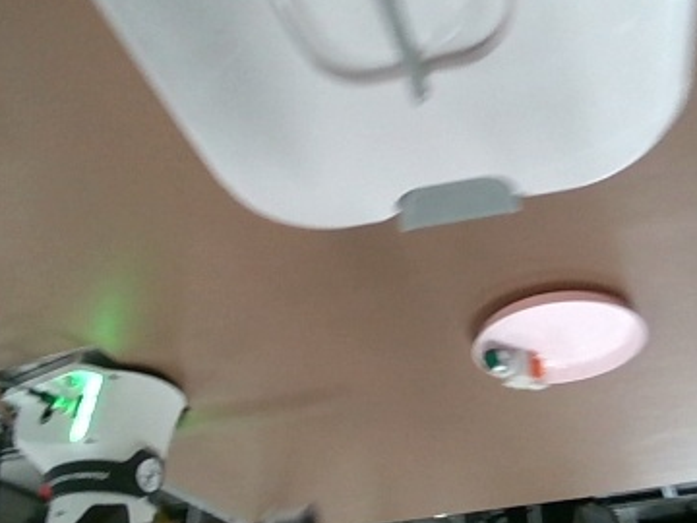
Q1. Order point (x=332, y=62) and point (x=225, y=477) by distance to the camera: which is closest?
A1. Point (x=332, y=62).

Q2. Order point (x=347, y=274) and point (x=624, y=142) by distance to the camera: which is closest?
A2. Point (x=624, y=142).

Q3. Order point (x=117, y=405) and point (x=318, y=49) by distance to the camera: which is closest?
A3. Point (x=318, y=49).

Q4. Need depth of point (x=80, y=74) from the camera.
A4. 53.0 centimetres.

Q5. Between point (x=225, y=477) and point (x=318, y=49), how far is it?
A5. 98.8 centimetres.

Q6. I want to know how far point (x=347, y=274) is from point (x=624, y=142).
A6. 39.5 centimetres.

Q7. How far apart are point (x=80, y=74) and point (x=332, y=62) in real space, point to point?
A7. 27.0 centimetres.

